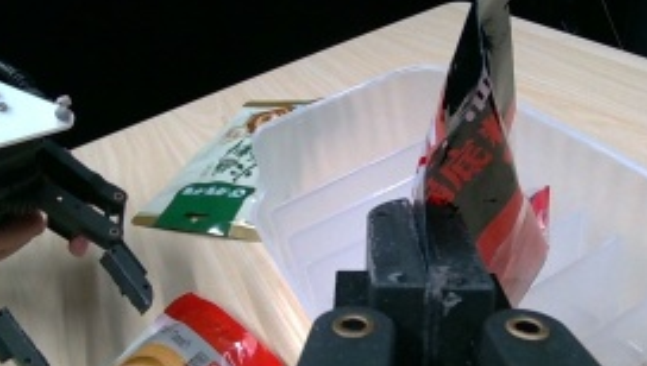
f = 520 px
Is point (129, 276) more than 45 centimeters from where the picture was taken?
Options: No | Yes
No
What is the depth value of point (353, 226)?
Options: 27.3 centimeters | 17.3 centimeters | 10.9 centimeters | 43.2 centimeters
27.3 centimeters
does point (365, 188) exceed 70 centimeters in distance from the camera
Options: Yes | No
No
